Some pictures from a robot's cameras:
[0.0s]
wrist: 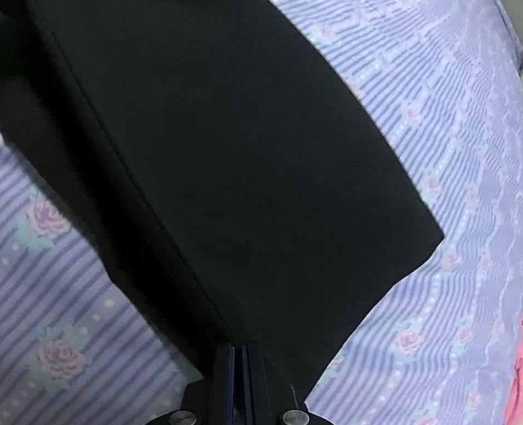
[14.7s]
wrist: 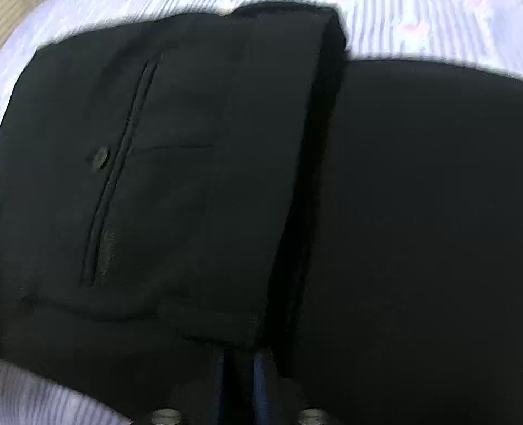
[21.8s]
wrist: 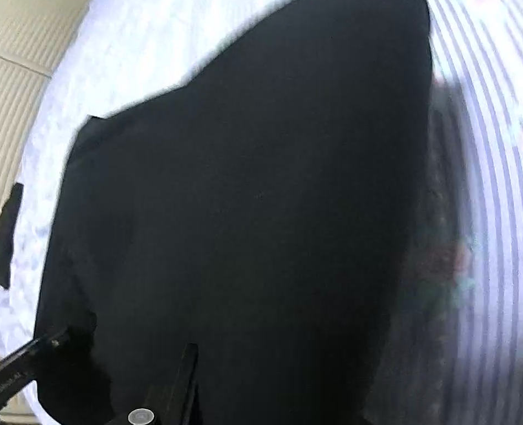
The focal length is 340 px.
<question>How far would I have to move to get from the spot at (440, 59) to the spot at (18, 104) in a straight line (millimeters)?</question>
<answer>The distance is about 1951 millimetres.</answer>
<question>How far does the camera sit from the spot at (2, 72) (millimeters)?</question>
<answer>It's 1349 millimetres away.</answer>
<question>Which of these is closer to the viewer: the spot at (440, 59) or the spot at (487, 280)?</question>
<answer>Should be the spot at (487, 280).</answer>
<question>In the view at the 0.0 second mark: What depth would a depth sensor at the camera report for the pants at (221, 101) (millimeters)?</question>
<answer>Depth: 172 millimetres.</answer>
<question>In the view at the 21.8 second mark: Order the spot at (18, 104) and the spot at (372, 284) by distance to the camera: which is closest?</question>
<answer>The spot at (372, 284) is closer to the camera.</answer>
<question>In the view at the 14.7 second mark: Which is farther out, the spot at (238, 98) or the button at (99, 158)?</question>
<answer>I think the button at (99, 158).</answer>
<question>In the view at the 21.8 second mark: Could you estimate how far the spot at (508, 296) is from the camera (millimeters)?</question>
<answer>It's about 101 millimetres away.</answer>
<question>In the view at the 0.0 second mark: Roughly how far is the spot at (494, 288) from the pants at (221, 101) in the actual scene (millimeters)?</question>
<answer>I'd say 288 millimetres.</answer>
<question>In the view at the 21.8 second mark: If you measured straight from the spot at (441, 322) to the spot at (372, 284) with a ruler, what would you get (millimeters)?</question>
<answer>Around 57 millimetres.</answer>
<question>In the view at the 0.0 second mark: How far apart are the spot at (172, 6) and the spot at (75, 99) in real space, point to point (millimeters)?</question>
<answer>Around 96 millimetres, point to point.</answer>
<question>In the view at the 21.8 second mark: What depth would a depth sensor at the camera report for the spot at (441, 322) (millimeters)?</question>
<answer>It's 116 millimetres away.</answer>
